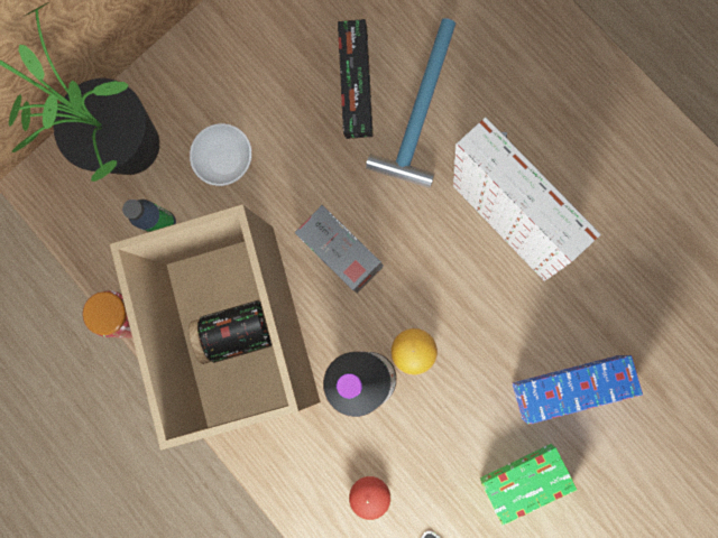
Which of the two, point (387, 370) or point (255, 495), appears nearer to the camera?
point (387, 370)

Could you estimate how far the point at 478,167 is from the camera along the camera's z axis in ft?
3.693

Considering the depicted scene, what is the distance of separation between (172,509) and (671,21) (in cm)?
174.6

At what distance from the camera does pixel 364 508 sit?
4.336 ft

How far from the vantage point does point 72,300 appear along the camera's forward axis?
224.2cm

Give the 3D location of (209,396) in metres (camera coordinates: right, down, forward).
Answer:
(-0.246, 0.209, 1.419)

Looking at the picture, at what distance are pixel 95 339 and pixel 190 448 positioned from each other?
1.230 ft

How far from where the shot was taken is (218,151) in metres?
1.457

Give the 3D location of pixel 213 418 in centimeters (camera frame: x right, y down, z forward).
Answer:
(-23.8, 24.5, 141.5)

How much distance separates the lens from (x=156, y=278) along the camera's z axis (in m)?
1.370

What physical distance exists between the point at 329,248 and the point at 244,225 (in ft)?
0.593

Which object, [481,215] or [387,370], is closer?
[387,370]

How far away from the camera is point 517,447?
4.483 ft

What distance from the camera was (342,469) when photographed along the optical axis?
4.559 ft

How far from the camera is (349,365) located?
1.137 meters

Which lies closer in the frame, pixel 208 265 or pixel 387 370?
pixel 387 370

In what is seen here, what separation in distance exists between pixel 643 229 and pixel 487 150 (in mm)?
396

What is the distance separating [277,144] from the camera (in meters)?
1.452

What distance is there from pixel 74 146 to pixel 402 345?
1.955ft

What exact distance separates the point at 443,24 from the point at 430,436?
0.672 metres

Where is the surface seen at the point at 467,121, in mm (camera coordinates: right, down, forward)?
(178, -243, 1425)
